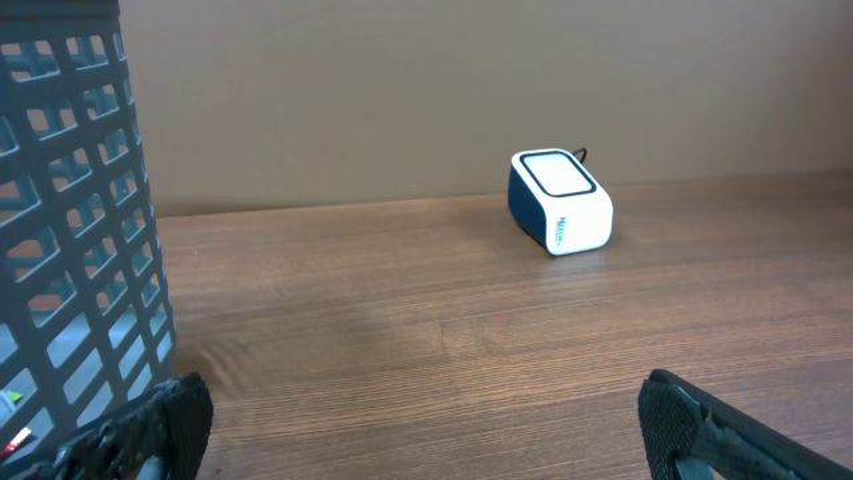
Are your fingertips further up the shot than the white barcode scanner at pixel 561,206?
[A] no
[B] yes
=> A
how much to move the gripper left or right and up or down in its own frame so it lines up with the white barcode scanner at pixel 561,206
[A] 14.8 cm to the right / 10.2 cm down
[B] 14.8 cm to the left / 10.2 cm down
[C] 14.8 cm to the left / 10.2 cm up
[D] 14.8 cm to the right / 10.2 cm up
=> A
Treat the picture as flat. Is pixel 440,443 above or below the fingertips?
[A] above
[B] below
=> B
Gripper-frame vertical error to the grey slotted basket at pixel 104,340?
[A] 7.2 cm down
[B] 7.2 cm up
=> A
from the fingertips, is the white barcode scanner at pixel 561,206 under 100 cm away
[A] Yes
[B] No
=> A
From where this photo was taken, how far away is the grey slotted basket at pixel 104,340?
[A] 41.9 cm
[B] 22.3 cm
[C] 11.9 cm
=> B
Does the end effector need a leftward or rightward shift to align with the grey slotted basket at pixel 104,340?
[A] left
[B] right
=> A
